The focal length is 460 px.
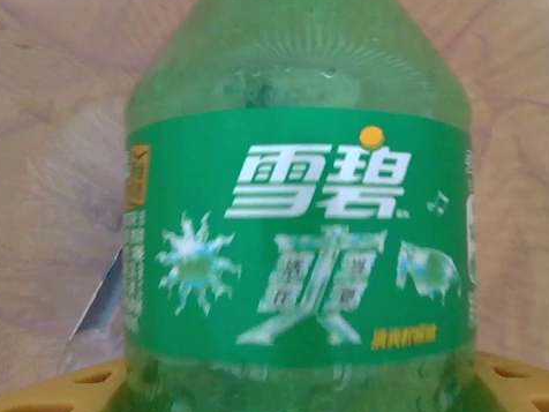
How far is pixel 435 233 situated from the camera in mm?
67

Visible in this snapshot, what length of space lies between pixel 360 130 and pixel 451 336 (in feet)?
0.113

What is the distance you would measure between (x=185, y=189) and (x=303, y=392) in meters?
0.033

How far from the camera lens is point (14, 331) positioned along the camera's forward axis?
256 mm

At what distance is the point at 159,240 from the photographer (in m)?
0.068

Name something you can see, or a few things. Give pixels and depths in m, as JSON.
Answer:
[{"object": "green bottle", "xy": [296, 240], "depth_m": 0.061}]

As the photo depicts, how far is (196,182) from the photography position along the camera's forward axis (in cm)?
6.5

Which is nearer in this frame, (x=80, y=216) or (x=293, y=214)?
(x=293, y=214)

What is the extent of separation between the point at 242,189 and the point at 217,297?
1.5 centimetres

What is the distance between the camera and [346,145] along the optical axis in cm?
6.2

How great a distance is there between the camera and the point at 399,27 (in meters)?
0.073

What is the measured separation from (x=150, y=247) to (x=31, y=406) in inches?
1.27

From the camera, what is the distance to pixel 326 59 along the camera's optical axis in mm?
65

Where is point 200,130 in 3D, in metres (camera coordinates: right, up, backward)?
(-0.011, 0.011, -0.065)

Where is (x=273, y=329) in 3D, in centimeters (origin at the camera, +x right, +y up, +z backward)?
(0.0, -1.7, -6.1)

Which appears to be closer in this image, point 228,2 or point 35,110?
point 228,2

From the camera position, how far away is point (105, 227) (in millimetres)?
257
